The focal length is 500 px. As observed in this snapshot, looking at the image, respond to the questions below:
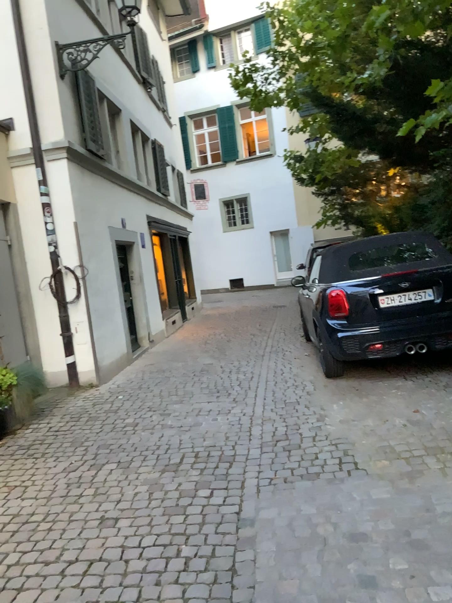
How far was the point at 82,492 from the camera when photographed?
320 centimetres

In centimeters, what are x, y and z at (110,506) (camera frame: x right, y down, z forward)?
(-67, 125, 297)

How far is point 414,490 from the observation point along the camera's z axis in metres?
2.73

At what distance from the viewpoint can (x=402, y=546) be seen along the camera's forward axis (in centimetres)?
224

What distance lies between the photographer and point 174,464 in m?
3.50

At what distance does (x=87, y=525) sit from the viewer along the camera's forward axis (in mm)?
2779

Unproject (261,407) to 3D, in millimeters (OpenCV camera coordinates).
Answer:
(332, 1027, 4594)

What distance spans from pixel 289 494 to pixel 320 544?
1.75ft

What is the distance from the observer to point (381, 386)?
4656mm

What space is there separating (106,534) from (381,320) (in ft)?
10.9

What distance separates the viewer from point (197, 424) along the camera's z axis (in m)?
4.33

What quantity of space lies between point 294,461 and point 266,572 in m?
1.15

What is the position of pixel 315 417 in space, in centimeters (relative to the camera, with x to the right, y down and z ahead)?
(74, 100, 413)

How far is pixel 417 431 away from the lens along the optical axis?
3.52 m

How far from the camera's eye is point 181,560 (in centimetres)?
238
